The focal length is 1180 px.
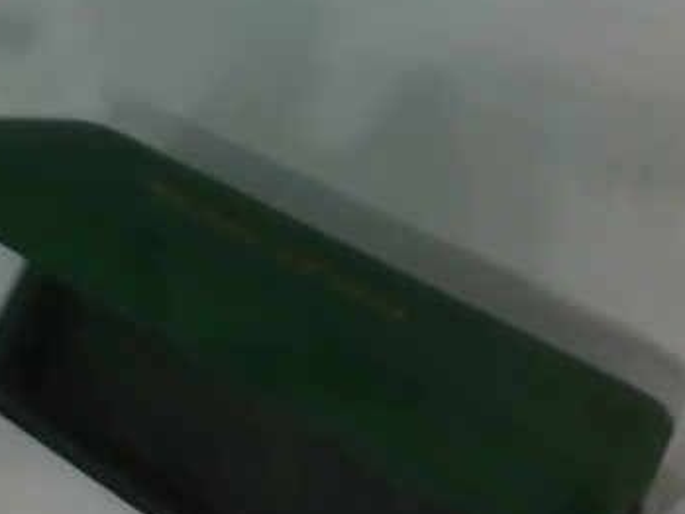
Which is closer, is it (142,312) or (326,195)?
(142,312)

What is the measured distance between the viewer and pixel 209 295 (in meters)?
0.229

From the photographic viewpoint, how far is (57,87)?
1.090 feet

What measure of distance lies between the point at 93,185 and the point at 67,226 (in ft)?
0.046

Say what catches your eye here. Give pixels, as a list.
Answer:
- green glasses case [279,375]

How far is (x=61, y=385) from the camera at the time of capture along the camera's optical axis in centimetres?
31.0

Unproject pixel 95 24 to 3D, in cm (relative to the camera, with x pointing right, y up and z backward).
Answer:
(-7.0, 6.6, -33.0)

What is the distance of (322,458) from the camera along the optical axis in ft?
0.940

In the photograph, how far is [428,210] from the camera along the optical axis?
291mm

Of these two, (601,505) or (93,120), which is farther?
(93,120)

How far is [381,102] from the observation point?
0.978ft

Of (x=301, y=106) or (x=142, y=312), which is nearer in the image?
(x=142, y=312)

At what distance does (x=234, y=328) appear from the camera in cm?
22.6

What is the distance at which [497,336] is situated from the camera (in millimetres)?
265

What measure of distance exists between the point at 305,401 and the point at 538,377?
0.180ft

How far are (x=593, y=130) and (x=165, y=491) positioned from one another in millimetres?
135

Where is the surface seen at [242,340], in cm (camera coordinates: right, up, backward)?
(-1.9, -1.6, -22.6)

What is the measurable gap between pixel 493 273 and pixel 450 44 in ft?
0.190
